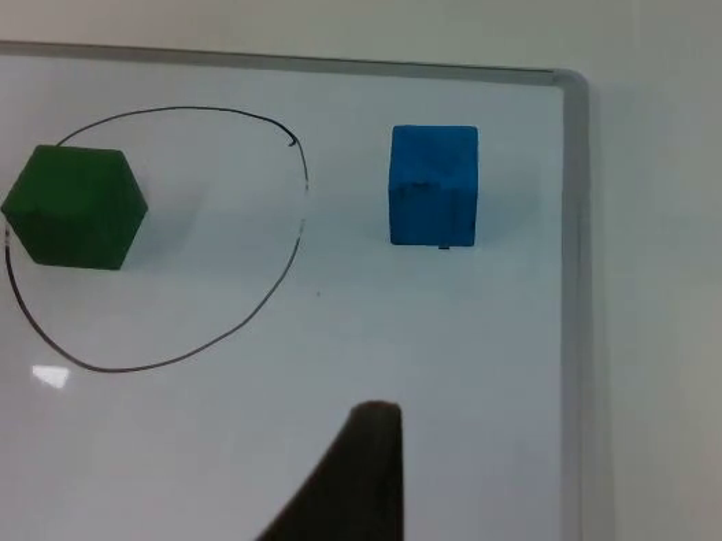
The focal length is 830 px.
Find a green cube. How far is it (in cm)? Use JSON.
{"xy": [74, 206], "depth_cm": 44.6}
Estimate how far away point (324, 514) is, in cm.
8.7
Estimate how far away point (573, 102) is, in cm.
57.6
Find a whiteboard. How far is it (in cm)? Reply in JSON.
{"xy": [193, 448], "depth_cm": 41.1}
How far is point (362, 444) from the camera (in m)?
0.102
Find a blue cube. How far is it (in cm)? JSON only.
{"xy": [433, 158], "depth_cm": 46.5}
